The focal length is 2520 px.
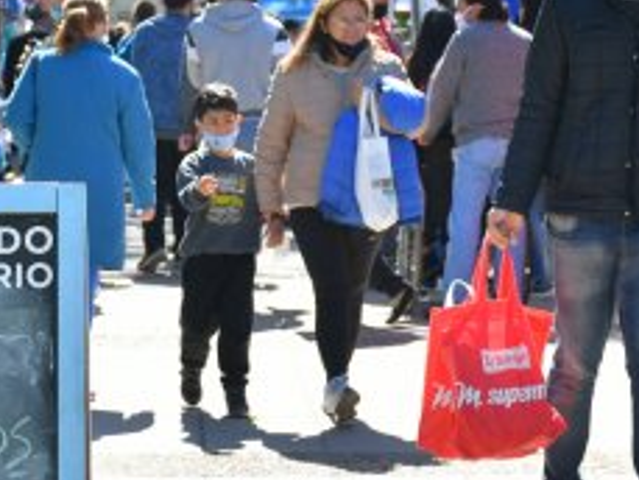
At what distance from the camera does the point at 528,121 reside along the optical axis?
7635mm

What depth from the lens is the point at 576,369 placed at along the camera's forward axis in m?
7.85

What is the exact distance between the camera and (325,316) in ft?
33.2

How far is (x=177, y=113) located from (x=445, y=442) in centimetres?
856

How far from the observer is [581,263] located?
301 inches

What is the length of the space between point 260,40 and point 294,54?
4.94m

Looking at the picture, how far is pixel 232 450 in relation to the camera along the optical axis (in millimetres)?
9709

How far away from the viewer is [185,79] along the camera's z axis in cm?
1575

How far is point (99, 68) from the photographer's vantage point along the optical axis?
1070 centimetres

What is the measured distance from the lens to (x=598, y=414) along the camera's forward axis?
1065 centimetres

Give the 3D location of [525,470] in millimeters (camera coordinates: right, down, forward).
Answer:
(761, 849, 9312)

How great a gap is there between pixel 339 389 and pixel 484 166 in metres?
3.01

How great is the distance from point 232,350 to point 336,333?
0.47m

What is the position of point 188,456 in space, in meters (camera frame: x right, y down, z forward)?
(-0.50, 0.82, 9.59)

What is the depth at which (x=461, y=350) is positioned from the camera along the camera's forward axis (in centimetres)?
783

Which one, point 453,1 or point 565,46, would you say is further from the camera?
point 453,1

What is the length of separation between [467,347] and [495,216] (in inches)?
18.3

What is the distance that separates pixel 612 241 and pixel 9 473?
3.04 meters

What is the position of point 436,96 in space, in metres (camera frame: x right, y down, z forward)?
(0.60, -0.74, 13.01)
